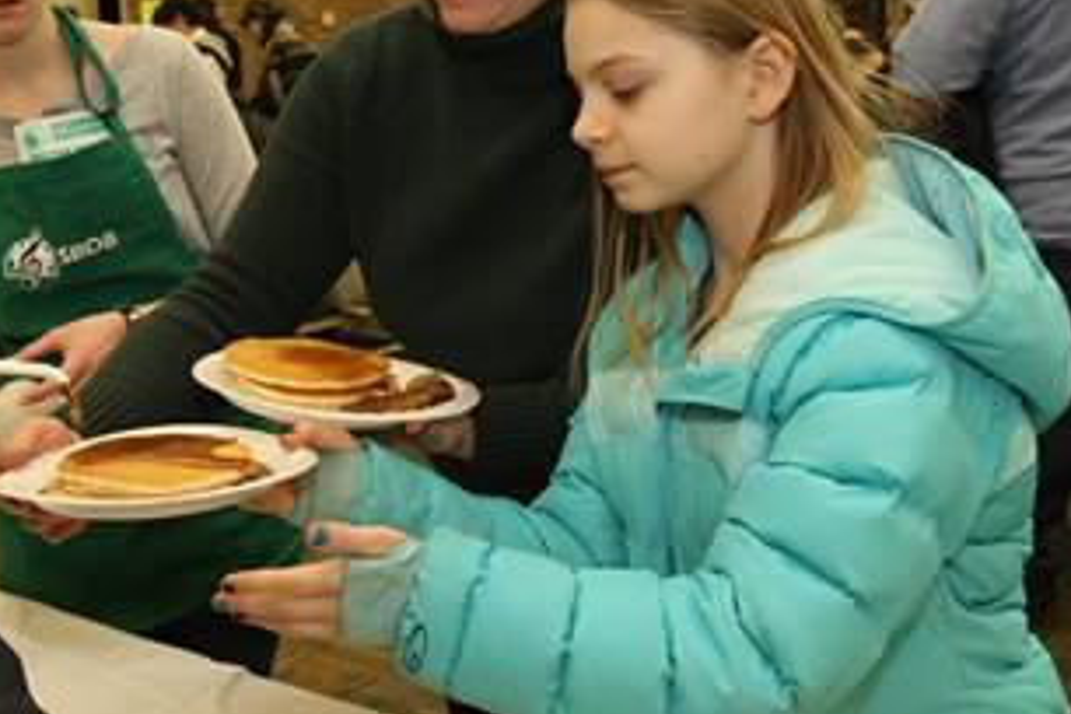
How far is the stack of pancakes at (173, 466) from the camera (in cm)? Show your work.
Opposite edges: (50, 479), (270, 470)
True size ≈ 19.9 cm
Size in pixels = √((270 - 50)² + (479 - 470)²) = 220 px
Focal length ≈ 1620 px
Distance from the camera = focal length × true size / size in pixels = 1620 × 19.9 / 220 = 146.5 cm
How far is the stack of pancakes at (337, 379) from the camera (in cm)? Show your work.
Opposite edges: (221, 353), (455, 391)
True size ≈ 25.1 cm
Size in pixels = √((455 - 221)² + (391 - 353)²) = 237 px
Distance from the camera = focal length × true size / size in pixels = 1620 × 25.1 / 237 = 171.6 cm
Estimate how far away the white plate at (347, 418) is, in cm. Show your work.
Opposite edges: (197, 382), (480, 395)
True size ≈ 28.3 cm
Size in pixels = √((480 - 197)² + (395 - 382)²) = 283 px
Distance from the camera = focal length × true size / size in pixels = 1620 × 28.3 / 283 = 162.0 cm
